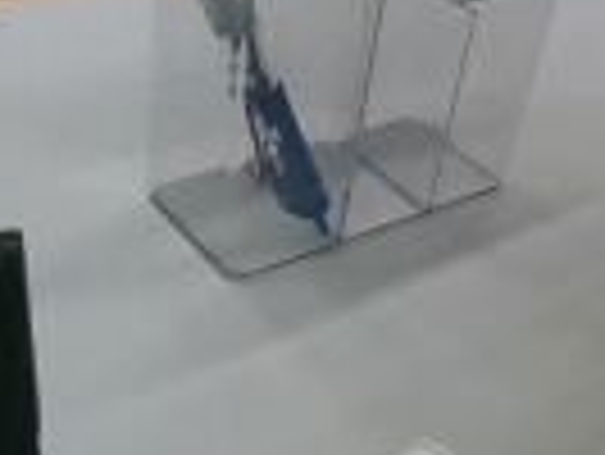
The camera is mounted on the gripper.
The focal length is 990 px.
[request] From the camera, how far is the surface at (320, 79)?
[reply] Roughly 11.3in.
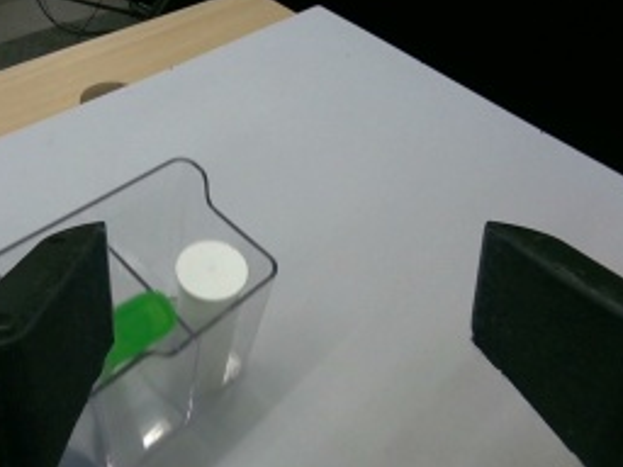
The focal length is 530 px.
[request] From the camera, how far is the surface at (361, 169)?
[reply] Roughly 15.2in.
